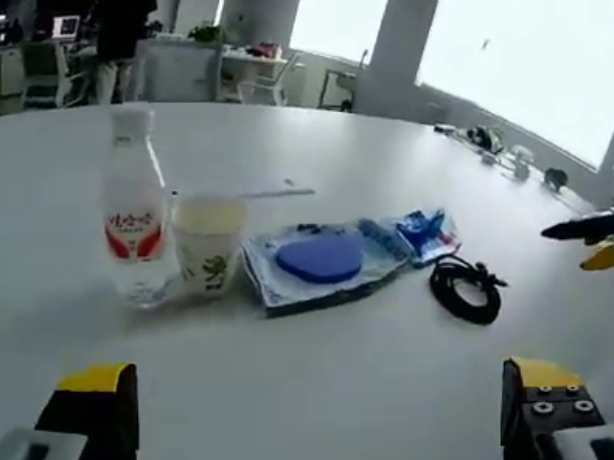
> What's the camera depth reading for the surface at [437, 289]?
Around 38.2 cm
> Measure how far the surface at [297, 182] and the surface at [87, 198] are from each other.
Around 34.9 cm
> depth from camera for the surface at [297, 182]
Around 57.2 cm
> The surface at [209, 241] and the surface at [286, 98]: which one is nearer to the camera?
The surface at [209, 241]
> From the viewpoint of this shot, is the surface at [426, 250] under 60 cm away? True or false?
True
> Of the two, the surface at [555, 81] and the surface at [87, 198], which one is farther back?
The surface at [555, 81]
